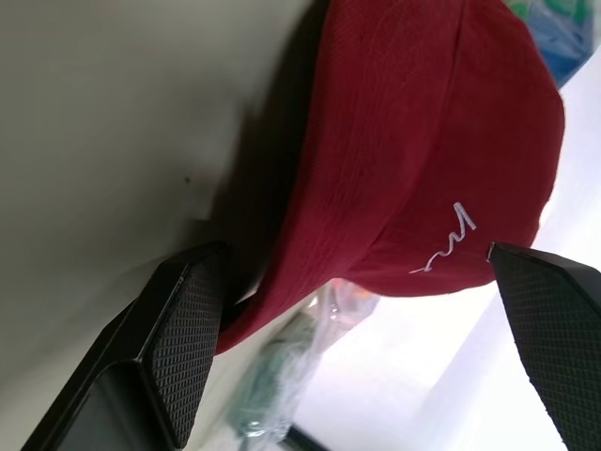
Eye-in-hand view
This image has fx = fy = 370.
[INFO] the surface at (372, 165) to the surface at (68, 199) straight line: 7 cm.
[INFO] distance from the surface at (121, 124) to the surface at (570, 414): 10 cm.
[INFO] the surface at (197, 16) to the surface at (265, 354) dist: 27 cm.
